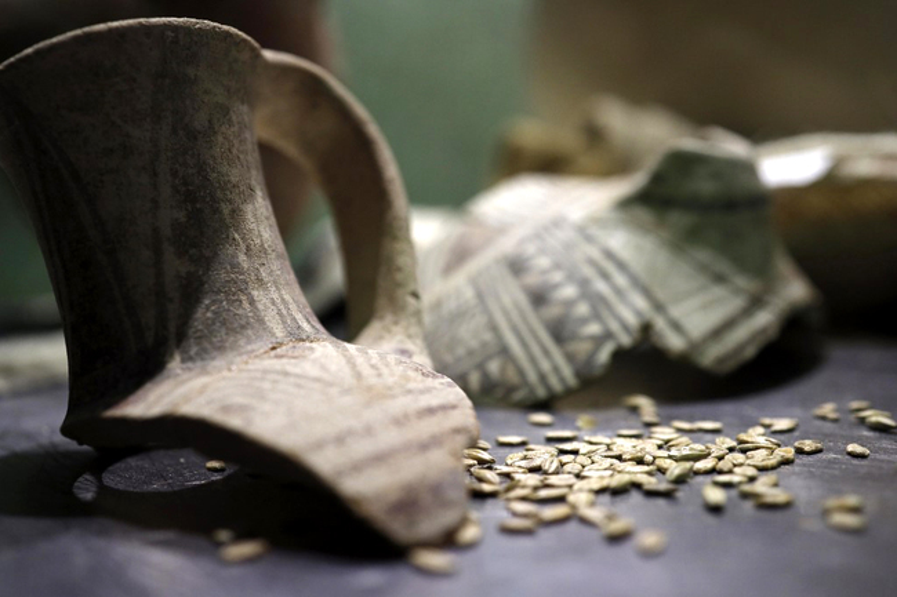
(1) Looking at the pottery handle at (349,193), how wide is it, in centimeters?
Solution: About 1.8 cm
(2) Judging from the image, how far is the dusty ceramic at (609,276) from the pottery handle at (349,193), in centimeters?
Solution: About 7.6 cm
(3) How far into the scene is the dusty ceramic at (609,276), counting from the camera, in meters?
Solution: About 0.323 m
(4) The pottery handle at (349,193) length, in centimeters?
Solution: About 8.1 cm
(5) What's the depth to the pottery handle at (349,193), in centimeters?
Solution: About 29.7 cm
